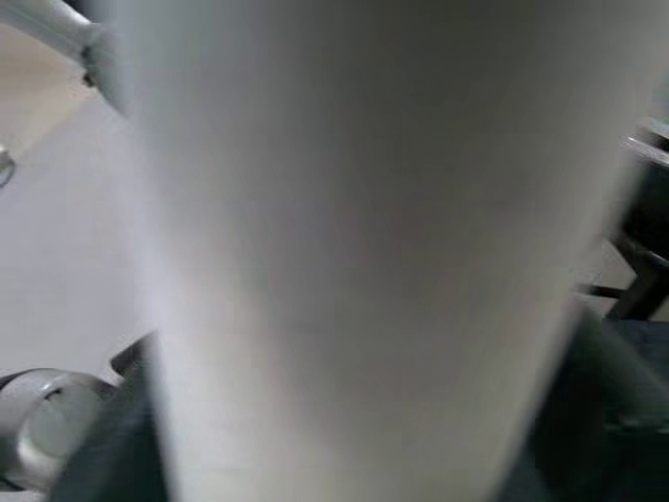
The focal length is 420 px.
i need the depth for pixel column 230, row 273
Looking through the camera, pixel column 230, row 273 is about 2.1 in away.
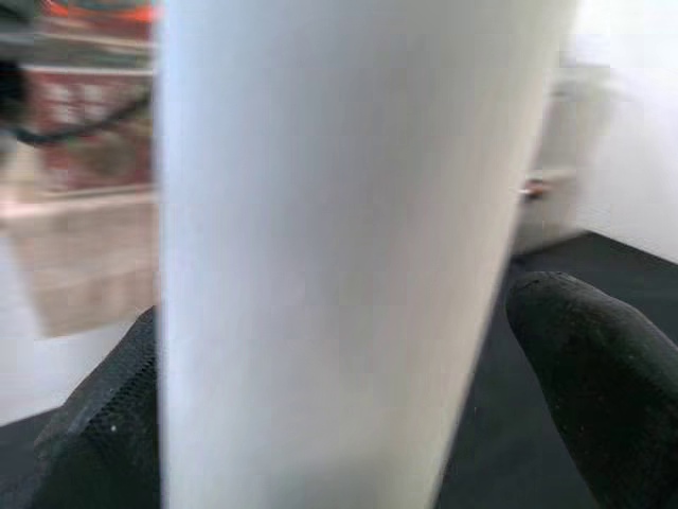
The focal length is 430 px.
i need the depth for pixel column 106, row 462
Looking through the camera, pixel column 106, row 462 is about 2.4 in away.
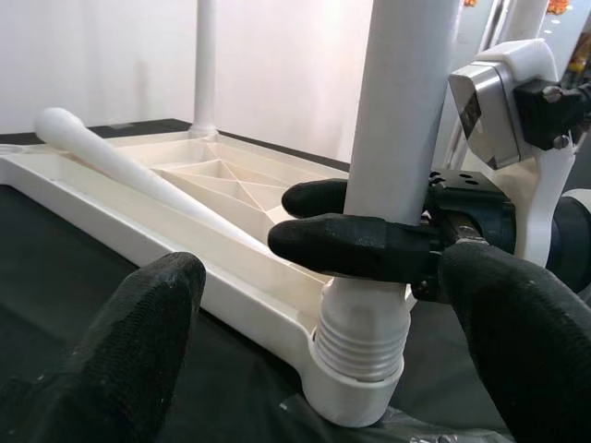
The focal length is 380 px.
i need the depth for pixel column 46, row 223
Looking through the camera, pixel column 46, row 223 is about 13.1 in away.
